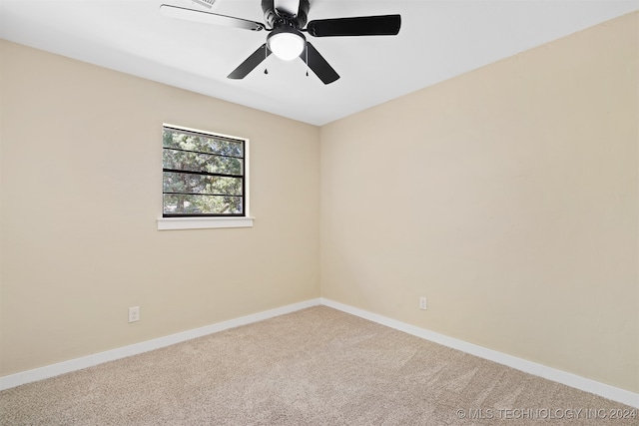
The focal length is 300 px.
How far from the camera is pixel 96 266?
2.39m

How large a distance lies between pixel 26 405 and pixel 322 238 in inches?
117

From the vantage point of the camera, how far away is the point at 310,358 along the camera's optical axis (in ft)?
8.16

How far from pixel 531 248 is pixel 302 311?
8.19 ft

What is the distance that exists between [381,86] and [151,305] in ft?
9.54

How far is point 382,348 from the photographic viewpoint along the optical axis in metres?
2.66

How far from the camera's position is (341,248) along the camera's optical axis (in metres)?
3.74

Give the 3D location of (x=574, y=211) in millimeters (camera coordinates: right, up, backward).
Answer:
(1733, 14, -2033)

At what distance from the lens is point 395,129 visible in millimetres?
3131

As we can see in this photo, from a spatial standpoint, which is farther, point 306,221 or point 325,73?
point 306,221

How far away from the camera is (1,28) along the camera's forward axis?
1.96m

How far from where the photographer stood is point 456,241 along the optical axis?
2.66m

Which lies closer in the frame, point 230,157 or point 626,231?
point 626,231

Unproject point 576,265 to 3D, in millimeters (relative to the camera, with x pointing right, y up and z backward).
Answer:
(1745, -359, -2031)

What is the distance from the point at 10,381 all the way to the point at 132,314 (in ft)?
2.55

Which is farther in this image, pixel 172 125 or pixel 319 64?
pixel 172 125

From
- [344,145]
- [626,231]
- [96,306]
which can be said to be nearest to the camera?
[626,231]

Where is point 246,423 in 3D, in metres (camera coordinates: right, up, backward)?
(-0.42, -1.20, -1.71)

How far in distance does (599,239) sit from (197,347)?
3.18m

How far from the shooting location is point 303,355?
2.54 meters

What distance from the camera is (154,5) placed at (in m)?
1.76

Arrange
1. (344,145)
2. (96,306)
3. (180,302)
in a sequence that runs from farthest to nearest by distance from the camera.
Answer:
(344,145), (180,302), (96,306)

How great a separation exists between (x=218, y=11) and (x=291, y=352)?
8.48 ft
